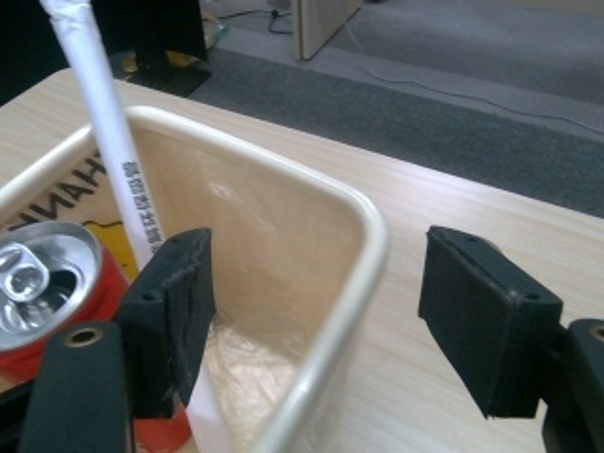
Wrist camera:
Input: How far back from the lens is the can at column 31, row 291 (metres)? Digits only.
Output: 0.136
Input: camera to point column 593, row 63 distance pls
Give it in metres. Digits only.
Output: 1.578
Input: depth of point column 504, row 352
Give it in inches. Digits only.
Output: 2.8
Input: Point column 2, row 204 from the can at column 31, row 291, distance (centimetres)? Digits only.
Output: 5.8
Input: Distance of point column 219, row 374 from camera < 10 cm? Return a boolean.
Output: False
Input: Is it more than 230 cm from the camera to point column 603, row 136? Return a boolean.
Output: False
